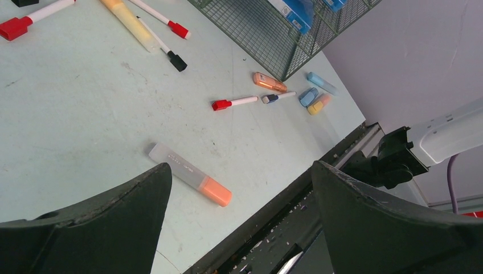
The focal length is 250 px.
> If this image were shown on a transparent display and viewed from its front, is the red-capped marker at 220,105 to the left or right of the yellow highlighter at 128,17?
Right.
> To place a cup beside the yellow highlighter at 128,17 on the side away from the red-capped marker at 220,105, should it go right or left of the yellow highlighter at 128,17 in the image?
Left.
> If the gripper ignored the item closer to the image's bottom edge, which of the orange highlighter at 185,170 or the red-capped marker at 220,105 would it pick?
The red-capped marker.
